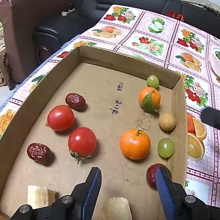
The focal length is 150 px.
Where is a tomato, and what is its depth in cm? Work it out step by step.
Pixel: (82, 142)
Edge pixels: (75, 128), (88, 157)
Span in pixels = √((88 - 75)² + (157 - 128)²) = 32 px
Actual span ≈ 3.5 cm
Distance from the camera = focal length · actual span / span in pixels = 150 · 3.5 / 32 = 16.4 cm
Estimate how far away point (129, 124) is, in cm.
20.7
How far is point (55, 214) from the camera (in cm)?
6.1
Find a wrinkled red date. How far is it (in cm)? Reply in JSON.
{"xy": [38, 153], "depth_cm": 14.4}
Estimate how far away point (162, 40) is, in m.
0.376
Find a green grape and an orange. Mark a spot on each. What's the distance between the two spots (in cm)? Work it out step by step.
Green grape: at (165, 147), depth ≈ 18.4 cm
Orange: at (134, 144), depth ≈ 16.3 cm
Gap in the image plane ≈ 4.1 cm
Depth gap = 18.4 - 16.3 = 2.1 cm
Total distance = √(gap in the image plane² + depth gap²) = √(4.1² + 2.1²) = 4.6 cm
